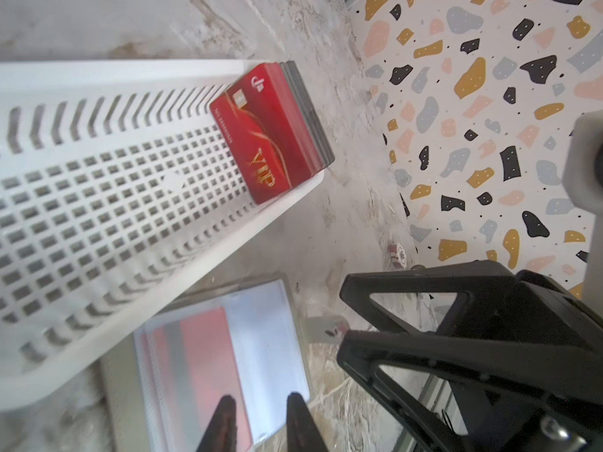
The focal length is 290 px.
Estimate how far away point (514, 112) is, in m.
0.499
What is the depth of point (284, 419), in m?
0.219
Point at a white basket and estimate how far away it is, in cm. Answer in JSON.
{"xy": [50, 196], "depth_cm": 14.4}
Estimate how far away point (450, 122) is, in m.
0.557
